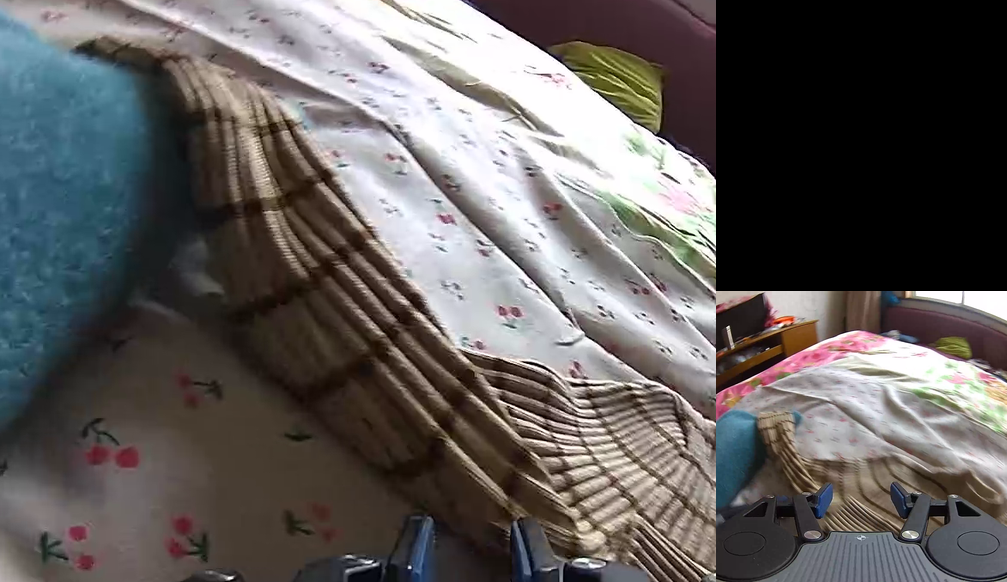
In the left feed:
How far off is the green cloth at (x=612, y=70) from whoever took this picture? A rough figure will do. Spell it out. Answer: one hundred sixty-eight centimetres
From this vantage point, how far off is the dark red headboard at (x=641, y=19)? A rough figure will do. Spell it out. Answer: one hundred seventy-five centimetres
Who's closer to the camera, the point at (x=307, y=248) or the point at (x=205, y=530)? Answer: the point at (x=205, y=530)
